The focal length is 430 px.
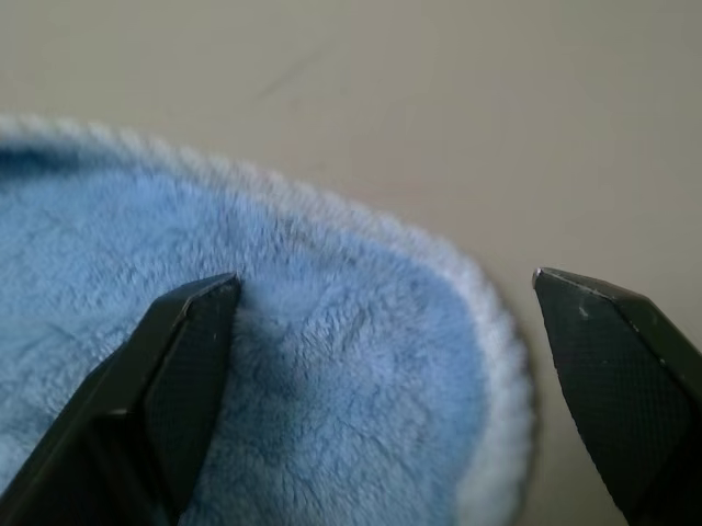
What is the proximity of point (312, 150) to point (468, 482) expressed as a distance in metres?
0.10

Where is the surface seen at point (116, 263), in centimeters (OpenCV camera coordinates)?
(-5.1, 0.0, 9.7)

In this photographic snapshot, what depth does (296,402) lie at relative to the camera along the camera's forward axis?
90mm

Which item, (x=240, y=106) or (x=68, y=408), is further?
(x=240, y=106)

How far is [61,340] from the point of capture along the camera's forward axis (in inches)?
3.36

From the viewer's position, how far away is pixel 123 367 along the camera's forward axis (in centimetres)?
6.2

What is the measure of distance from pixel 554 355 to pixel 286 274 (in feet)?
0.20

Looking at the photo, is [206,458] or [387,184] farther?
[387,184]

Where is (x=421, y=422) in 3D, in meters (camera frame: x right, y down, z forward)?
(0.016, 0.033, 0.088)

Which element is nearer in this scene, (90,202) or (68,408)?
(68,408)

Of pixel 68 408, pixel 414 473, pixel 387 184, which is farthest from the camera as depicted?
pixel 387 184

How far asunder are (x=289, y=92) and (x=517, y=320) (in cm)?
9.9

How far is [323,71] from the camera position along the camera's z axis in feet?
0.49

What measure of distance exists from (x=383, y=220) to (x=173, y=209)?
51 mm

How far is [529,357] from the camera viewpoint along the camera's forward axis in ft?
0.32

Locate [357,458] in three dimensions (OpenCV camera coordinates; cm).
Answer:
(0.2, 3.8, 8.4)

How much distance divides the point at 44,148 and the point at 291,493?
9.9cm

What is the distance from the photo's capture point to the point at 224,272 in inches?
3.99

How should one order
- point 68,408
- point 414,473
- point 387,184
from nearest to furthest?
1. point 68,408
2. point 414,473
3. point 387,184

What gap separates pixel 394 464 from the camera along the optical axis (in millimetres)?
84

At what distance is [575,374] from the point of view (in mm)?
81

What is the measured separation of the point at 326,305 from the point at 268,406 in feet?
0.08

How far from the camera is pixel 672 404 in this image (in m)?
0.06
